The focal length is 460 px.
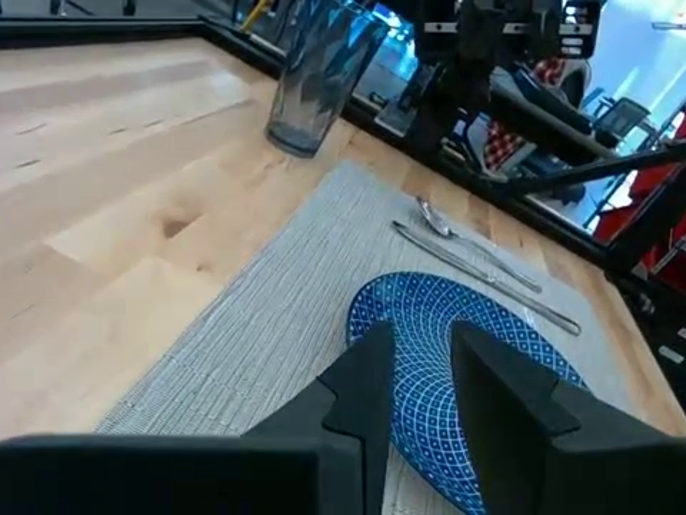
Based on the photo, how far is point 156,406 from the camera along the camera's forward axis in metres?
0.228

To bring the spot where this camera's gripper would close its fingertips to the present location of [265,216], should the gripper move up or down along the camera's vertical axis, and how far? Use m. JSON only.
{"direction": "up", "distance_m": 0.055}

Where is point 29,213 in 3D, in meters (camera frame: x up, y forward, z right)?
(0.026, 0.293, -0.188)

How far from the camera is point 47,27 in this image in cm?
47.0

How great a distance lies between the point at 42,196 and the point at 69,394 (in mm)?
153

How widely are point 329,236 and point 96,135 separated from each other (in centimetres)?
20.7

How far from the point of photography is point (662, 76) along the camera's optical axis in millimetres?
3469

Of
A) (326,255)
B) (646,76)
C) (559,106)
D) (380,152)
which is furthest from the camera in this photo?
(646,76)

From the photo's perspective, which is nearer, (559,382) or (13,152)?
(559,382)

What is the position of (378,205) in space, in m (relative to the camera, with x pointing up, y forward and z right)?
(0.059, 0.528, 0.041)

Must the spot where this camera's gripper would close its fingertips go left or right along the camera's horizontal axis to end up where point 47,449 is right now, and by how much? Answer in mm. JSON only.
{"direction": "left", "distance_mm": 41}

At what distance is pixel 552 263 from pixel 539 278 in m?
0.087

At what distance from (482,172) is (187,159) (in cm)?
48.7

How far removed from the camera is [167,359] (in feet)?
0.825

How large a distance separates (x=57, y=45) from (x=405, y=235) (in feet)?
1.309

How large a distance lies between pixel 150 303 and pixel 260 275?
0.082 m

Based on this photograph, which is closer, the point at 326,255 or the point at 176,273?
the point at 176,273

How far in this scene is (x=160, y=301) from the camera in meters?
0.282

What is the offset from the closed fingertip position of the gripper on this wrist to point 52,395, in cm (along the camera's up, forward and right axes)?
(-4.1, 10.5, -14.7)

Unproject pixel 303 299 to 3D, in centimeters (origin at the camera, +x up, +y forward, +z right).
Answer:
(-3.0, 33.7, -2.8)

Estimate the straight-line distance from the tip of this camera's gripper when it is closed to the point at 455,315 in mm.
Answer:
289

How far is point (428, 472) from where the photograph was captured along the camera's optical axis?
0.778 feet

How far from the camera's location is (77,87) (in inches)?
17.36

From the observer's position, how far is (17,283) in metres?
0.252

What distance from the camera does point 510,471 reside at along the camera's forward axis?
0.067 metres

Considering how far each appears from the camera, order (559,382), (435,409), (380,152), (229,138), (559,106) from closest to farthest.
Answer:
(559,382) → (435,409) → (229,138) → (380,152) → (559,106)
